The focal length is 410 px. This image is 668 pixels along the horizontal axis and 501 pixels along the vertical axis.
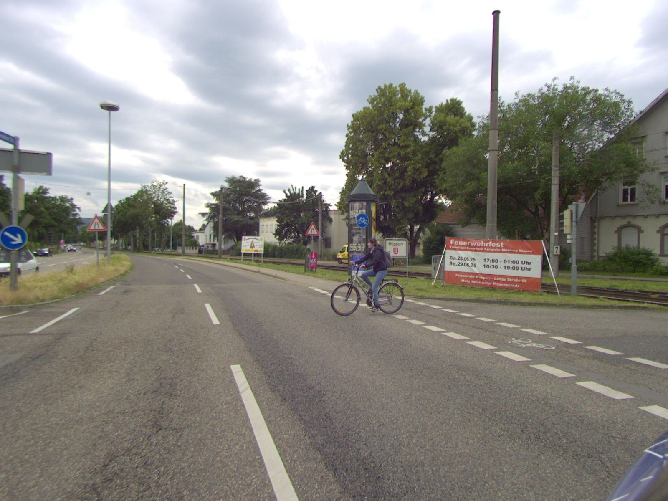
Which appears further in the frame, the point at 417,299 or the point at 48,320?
the point at 417,299

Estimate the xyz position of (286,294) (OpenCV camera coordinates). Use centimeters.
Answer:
(-154, 137, 1343)

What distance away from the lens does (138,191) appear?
78474 millimetres

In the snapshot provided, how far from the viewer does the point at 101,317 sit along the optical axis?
860 cm

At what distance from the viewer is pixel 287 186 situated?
67.7 metres

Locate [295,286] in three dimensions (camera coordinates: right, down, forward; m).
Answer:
(-1.47, 1.32, 15.72)

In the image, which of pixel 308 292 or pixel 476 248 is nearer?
pixel 308 292

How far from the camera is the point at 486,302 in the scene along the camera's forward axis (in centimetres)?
1225

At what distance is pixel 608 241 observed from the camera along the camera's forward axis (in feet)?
123

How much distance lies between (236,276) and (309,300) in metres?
10.4

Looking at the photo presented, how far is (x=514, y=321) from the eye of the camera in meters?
8.59

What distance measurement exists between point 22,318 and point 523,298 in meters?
12.6

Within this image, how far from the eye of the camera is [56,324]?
7.60 meters

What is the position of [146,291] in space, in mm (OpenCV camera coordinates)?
(-6189, 1309, 13551)

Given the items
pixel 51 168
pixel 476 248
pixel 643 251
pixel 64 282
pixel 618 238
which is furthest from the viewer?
pixel 618 238

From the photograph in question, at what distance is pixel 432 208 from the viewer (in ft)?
183

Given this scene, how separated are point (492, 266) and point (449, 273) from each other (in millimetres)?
1632

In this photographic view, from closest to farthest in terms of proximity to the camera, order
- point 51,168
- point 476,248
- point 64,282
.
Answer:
point 51,168, point 64,282, point 476,248

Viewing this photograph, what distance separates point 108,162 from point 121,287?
14245 mm

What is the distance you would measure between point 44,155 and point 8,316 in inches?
178

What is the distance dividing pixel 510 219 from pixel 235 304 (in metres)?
31.4

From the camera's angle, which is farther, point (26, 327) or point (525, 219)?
point (525, 219)

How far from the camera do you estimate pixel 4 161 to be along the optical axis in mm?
10508
